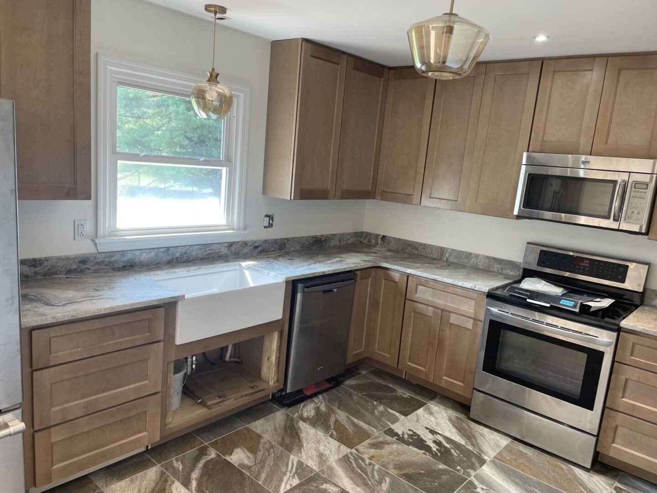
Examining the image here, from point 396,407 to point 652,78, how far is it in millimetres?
2513

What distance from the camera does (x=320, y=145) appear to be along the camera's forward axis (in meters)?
3.31

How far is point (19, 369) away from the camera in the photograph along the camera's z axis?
1641 millimetres

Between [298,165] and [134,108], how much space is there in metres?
1.07

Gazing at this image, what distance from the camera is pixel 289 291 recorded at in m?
2.90

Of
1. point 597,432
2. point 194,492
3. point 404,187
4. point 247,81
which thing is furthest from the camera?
point 404,187

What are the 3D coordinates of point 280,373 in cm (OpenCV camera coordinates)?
(-31, 82, 300)

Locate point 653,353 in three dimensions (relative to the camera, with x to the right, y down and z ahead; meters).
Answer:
(1.70, 0.56, 2.43)

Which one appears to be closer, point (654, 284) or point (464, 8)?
point (464, 8)

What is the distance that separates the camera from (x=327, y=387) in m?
3.32

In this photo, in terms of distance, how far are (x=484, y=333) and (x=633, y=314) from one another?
829 millimetres

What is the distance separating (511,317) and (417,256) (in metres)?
1.15

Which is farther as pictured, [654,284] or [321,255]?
[321,255]

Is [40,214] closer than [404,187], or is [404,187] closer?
[40,214]

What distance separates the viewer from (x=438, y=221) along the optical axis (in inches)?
151

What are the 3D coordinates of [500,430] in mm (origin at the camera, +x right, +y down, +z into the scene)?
(1095, 1167, 2951)

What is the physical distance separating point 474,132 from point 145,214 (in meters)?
2.29

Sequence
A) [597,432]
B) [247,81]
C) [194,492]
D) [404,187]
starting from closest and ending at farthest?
[194,492], [597,432], [247,81], [404,187]

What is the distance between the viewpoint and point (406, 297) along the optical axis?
339 cm

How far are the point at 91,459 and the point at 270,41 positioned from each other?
272 cm

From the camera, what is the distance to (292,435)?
2730 mm

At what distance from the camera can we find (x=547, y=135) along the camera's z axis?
2.98 metres

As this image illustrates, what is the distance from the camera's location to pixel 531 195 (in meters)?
3.01
